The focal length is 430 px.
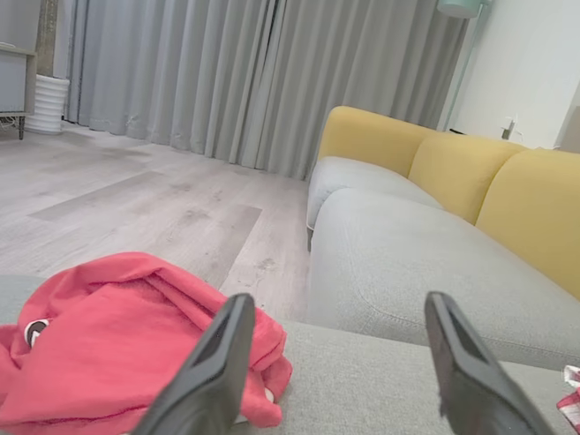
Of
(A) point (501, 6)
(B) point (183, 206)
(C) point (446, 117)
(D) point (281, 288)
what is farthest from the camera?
(C) point (446, 117)

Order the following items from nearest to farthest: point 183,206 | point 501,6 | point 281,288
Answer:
point 281,288 → point 183,206 → point 501,6

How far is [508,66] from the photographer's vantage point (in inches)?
96.43

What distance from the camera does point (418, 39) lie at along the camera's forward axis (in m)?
3.460

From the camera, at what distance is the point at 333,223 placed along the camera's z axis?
1.181 meters

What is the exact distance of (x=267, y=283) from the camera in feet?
4.760

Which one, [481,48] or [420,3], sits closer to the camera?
[481,48]

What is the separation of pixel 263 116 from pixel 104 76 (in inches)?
49.03

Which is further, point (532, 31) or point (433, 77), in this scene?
point (433, 77)

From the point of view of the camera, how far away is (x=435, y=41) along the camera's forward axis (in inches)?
136.04

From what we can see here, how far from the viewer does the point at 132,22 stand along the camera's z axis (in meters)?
3.545

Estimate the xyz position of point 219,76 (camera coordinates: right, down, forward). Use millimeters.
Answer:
(-536, -1085, 3587)

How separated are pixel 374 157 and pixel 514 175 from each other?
4.510 feet

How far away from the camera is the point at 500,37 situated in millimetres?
2685

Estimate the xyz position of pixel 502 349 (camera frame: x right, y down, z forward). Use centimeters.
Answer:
(32.6, 20.2, 61.3)

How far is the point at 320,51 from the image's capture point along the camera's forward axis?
3523 millimetres

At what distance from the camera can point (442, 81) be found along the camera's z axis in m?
3.514

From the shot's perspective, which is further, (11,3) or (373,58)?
(373,58)

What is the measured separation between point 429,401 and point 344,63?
11.446ft

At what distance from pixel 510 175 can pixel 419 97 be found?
7.310 ft

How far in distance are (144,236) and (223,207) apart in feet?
2.189

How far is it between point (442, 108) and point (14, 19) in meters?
3.002

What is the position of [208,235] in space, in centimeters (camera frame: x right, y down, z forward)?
(-32.4, 7.6, 179.7)
